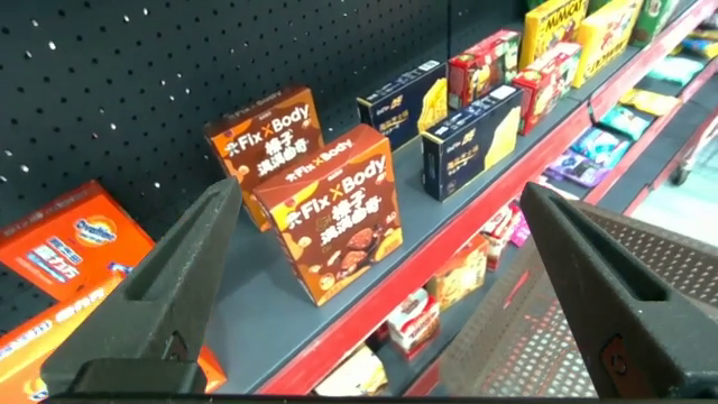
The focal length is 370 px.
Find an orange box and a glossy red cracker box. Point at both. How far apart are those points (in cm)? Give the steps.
Orange box: pixel (75, 246), depth ≈ 38.5 cm
Glossy red cracker box: pixel (328, 200), depth ≈ 36.2 cm
Offset in the image plane ≈ 27.5 cm
Depth offset = 38.5 - 36.2 = 2.3 cm
Straight-line distance = √(offset in the image plane² + depth offset²) = √(27.5² + 2.3²) = 27.6 cm
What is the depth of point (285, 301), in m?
0.465
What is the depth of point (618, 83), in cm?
71.7
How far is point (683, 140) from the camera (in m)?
1.799
